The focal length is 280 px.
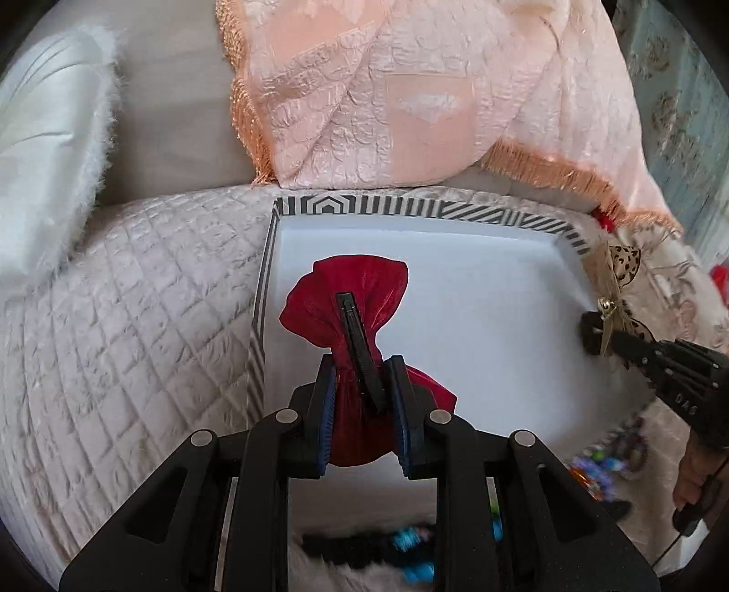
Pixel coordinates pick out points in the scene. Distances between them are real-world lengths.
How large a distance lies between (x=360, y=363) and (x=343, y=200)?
0.526 ft

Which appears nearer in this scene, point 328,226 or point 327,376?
point 327,376

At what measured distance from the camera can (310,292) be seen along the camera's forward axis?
13.1 centimetres

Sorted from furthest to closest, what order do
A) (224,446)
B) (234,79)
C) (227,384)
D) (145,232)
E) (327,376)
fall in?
(145,232) → (234,79) → (227,384) → (327,376) → (224,446)

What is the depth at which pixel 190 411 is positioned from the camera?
13.8cm

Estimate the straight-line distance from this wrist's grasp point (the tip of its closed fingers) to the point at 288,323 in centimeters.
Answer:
4.1

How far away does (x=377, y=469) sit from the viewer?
0.128 meters

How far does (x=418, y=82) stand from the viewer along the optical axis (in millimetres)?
235

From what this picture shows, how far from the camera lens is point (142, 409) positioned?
131mm

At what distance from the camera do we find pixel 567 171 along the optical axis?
301 mm

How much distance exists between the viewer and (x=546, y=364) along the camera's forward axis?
0.178m

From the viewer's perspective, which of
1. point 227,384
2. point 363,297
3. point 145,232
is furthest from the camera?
point 145,232

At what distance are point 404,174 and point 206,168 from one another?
0.256m

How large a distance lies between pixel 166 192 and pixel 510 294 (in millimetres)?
443

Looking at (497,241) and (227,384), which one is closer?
(227,384)

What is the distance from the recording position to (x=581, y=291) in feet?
0.781

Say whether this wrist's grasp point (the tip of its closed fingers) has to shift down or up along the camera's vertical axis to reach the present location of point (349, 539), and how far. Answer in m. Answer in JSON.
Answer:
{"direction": "down", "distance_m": 0.079}

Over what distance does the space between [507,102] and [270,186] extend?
30.0 centimetres

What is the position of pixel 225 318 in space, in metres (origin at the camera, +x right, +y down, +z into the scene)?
(-0.095, 0.014, 0.181)

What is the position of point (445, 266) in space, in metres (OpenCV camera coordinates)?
(0.072, -0.027, 0.229)

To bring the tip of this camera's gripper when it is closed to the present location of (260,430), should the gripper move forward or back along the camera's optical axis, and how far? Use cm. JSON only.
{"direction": "back", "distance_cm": 6.0}

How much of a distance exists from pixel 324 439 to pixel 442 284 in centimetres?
17.0

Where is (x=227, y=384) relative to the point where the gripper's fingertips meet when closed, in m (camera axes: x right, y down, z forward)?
(-0.081, 0.018, 0.022)

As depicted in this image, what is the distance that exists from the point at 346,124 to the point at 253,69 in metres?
0.123

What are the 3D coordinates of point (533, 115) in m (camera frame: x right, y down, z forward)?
(0.218, -0.231, 0.248)

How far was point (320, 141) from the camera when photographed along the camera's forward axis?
282 millimetres

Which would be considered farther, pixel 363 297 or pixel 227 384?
pixel 227 384
